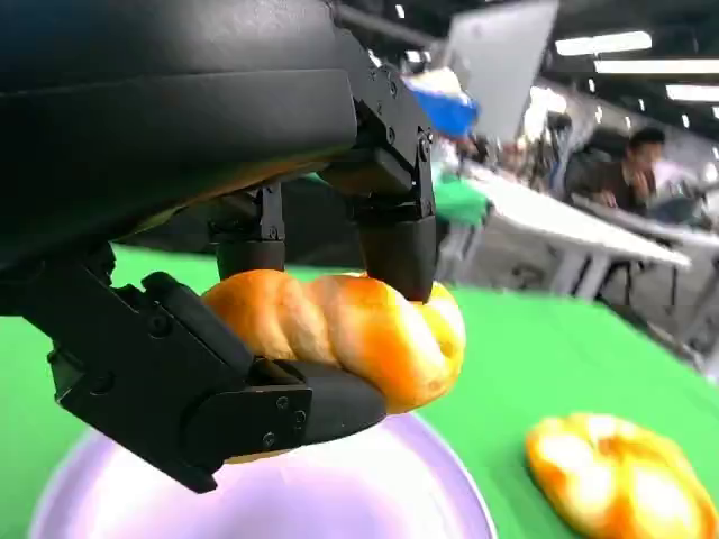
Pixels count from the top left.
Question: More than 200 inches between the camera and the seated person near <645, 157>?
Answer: Nope

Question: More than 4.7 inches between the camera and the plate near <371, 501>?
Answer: Yep

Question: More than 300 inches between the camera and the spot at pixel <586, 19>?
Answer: Nope

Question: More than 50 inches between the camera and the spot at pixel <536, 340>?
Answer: Nope

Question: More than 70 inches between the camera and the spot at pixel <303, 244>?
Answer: Nope

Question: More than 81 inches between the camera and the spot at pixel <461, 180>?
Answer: Nope

